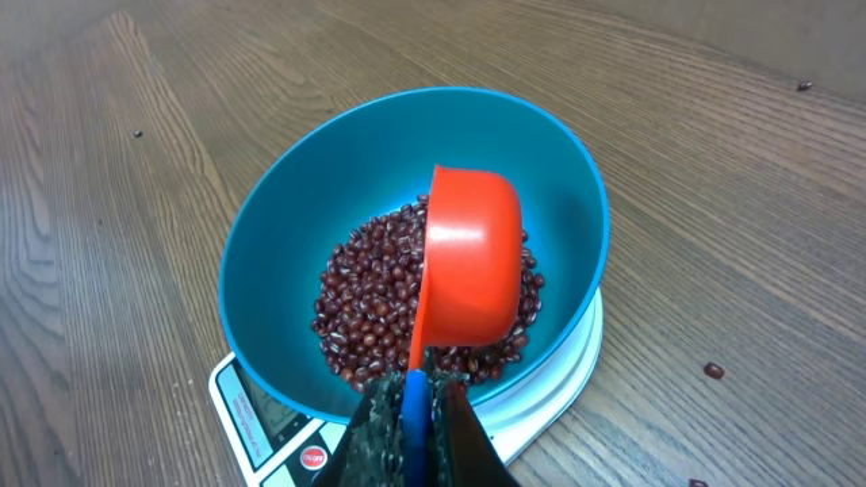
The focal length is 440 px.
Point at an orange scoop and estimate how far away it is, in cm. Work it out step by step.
Pixel: (474, 238)
Edge pixels: (426, 267), (520, 279)
Size in pixels = √((520 − 426)² + (279 − 267)²) = 95 px
True size ≈ 3.1 cm
Distance from the camera = focal length × true size / size in pixels = 440 × 3.1 / 95 = 14.4 cm
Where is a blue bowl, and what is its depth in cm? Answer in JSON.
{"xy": [356, 169], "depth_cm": 25.3}
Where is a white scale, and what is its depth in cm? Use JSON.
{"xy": [284, 441], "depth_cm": 23.2}
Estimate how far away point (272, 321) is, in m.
0.207
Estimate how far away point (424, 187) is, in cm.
26.6
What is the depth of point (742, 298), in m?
0.236
